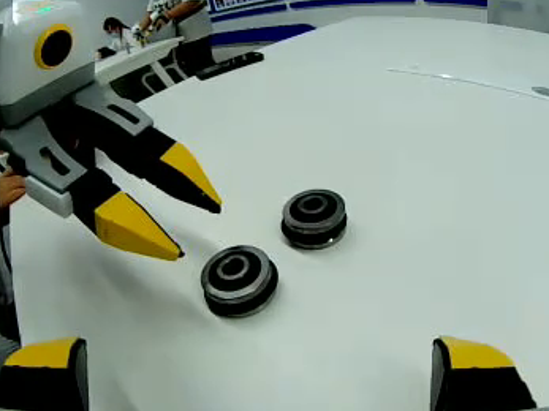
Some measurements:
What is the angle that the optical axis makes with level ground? ~36 deg
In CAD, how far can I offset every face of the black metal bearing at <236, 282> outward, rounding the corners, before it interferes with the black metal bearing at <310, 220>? ~26 millimetres
